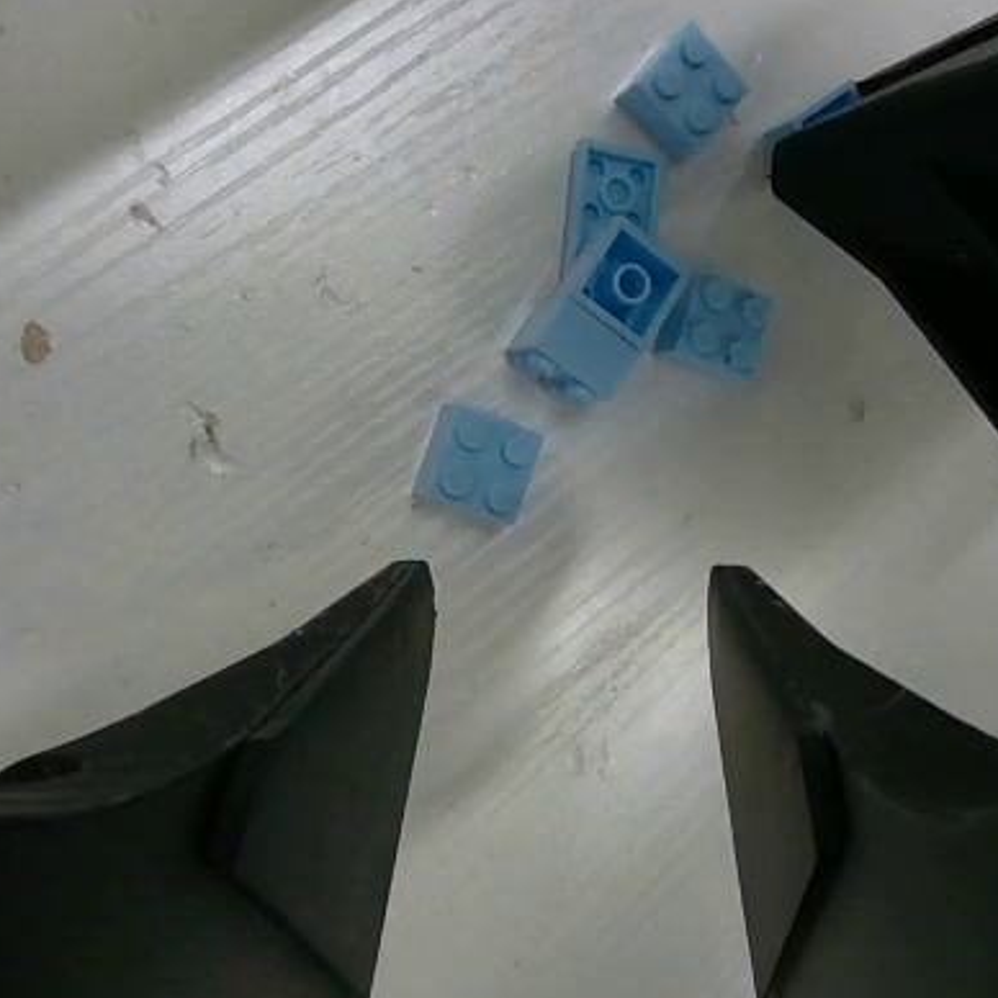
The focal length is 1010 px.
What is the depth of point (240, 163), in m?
0.155
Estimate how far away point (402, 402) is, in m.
0.166
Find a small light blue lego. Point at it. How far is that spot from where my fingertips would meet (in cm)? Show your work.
Where the fingertips would meet: pixel (583, 587), depth ≈ 14.9 cm
Small light blue lego: pixel (688, 91), depth ≈ 17.4 cm
Ahead = object depth − fingertip depth = 17.4 − 14.9 = 2.5 cm
Right of the fingertips ≈ 1.7 cm
Down from the fingertips ≈ -8.3 cm
Distance = √(ahead² + right² + down²) = √(2.5² + 1.7² + (-8.3)²) = 8.8 cm
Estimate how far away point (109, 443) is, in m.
0.150
